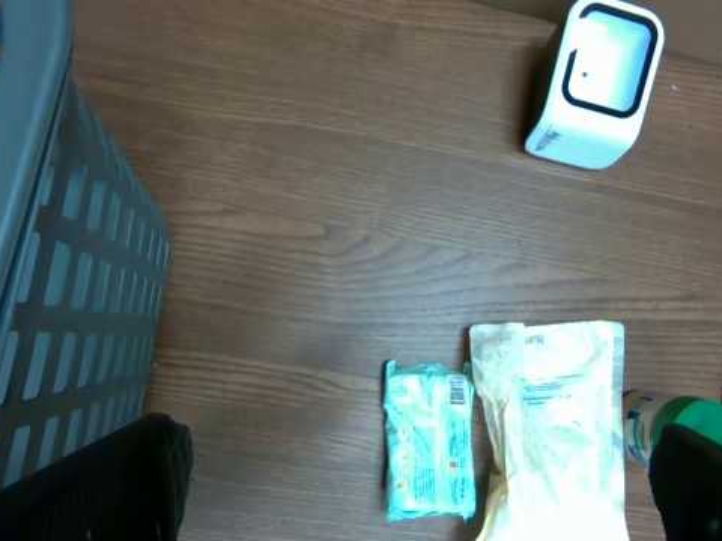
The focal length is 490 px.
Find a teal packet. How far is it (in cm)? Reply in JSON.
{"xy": [430, 391], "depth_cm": 40.3}
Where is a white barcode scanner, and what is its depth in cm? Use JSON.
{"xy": [603, 50], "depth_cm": 41.4}
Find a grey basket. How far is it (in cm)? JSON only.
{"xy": [51, 230], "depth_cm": 18.4}
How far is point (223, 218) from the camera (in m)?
0.417
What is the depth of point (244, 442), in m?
0.394
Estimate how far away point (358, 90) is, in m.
0.455
